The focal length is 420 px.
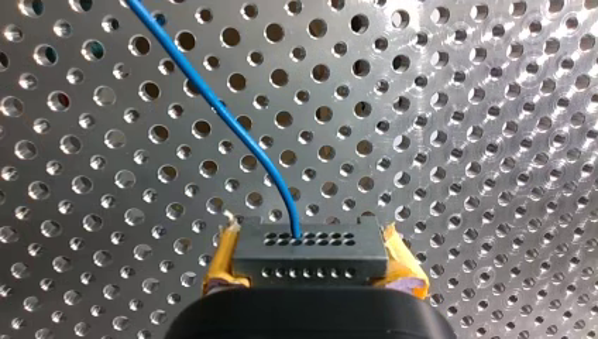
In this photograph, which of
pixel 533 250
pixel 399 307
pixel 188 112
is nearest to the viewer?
pixel 399 307

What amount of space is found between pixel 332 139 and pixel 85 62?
119 mm

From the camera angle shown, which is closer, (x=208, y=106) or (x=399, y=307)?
(x=399, y=307)

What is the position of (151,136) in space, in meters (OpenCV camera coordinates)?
(-0.072, -0.022, 0.205)

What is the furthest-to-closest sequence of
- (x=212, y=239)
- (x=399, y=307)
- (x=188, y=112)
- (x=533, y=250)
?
(x=533, y=250), (x=212, y=239), (x=188, y=112), (x=399, y=307)

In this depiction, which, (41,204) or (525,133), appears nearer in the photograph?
(41,204)

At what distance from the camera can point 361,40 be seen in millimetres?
203

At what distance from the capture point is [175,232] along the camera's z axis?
0.724ft

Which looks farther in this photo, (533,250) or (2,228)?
(533,250)

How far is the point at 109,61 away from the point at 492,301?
0.253 meters

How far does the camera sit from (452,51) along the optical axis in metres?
0.211

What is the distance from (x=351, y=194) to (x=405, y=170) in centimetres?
3.1

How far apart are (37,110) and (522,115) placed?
0.240m

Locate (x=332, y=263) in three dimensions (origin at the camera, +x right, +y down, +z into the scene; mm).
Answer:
(8, 21, 111)

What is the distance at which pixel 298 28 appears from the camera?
197 mm

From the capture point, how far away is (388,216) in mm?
236

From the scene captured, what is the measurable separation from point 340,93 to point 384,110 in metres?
0.024

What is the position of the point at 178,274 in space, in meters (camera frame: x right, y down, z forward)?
(-0.066, 0.050, 0.229)

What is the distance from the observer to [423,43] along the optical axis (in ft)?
0.685

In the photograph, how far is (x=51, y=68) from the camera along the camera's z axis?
0.615 feet

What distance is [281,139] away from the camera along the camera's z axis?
0.698 ft

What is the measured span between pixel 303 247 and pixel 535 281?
0.214m

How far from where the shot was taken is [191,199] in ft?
0.709
